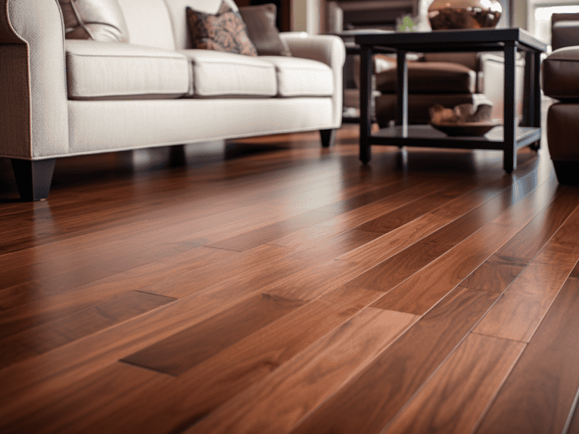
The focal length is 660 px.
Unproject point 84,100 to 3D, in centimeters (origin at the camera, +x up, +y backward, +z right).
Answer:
(36, -209, -64)

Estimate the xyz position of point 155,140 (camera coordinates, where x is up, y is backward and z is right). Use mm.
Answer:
(279, -2428, -486)

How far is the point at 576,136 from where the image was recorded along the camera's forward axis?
2149 millimetres

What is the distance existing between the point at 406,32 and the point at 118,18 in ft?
4.04

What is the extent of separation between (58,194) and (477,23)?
6.13 ft

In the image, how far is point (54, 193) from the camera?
6.88 ft

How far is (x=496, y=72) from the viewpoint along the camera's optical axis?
4716 millimetres

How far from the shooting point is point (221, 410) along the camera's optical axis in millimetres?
672

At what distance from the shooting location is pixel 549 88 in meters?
2.15

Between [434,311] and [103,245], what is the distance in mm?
744

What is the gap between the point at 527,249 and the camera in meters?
1.32

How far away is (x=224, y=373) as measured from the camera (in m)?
0.76

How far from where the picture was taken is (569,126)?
2.16 m

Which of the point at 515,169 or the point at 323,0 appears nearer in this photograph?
the point at 515,169

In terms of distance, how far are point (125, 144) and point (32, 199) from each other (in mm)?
441

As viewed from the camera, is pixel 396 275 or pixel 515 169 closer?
pixel 396 275

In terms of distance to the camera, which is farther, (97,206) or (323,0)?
(323,0)

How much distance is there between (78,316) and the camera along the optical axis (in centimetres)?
95

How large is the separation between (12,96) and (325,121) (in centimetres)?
192

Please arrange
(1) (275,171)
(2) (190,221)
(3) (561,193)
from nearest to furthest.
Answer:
1. (2) (190,221)
2. (3) (561,193)
3. (1) (275,171)

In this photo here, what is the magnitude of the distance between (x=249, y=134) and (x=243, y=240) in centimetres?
160

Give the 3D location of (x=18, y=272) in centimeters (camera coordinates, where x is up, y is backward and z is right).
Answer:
(-10, -119, -48)

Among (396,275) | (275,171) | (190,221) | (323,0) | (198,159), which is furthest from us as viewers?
(323,0)
